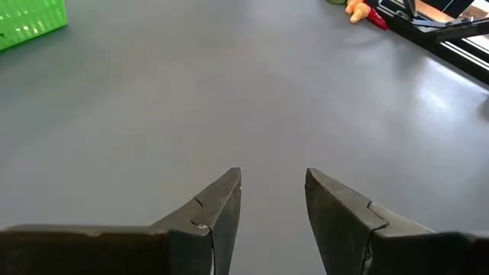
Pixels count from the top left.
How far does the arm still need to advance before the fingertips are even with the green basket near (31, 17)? 17.8 centimetres from the fingertips.
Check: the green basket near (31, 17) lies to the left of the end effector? yes
